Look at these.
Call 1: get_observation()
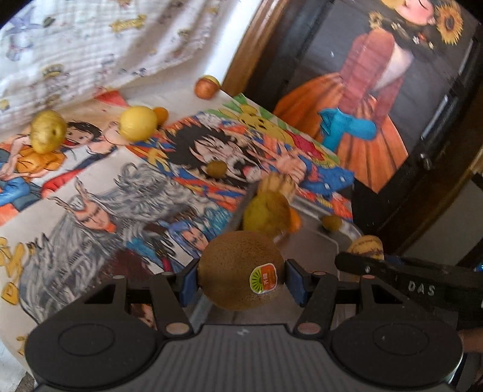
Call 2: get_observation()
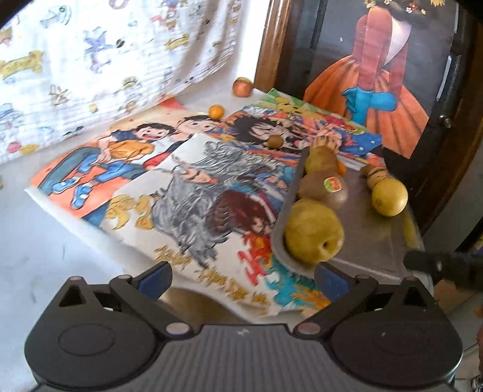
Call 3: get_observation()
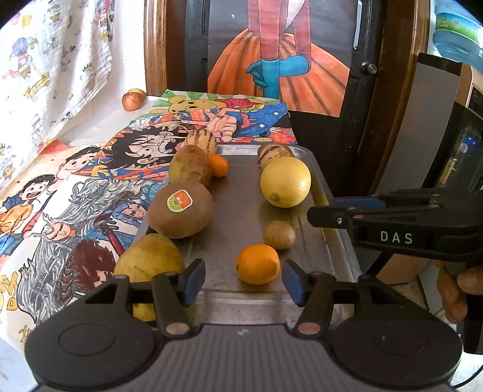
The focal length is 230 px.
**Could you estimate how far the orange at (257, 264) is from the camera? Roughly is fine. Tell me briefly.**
About 159 mm.

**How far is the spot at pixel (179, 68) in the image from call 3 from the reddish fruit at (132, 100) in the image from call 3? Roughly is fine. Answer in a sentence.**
It's about 281 mm.

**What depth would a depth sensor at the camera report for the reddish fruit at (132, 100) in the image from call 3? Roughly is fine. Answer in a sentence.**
The depth is 522 mm.

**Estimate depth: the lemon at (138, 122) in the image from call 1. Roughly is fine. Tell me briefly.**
259 mm.

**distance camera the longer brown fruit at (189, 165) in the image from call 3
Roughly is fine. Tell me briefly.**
Close to 233 mm.

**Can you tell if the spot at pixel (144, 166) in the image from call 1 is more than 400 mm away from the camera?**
no

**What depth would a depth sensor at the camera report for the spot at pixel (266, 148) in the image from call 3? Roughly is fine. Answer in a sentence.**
I'd estimate 272 mm.

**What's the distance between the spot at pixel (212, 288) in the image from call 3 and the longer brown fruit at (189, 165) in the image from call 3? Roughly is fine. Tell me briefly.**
About 130 mm.

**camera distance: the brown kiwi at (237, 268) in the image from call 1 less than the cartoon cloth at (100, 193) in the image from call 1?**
yes

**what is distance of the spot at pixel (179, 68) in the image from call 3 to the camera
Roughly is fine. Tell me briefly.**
Roughly 687 mm.

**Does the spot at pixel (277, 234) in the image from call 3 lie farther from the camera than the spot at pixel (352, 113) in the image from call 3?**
no

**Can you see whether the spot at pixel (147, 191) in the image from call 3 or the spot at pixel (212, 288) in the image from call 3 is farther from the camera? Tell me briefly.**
The spot at pixel (147, 191) in the image from call 3.

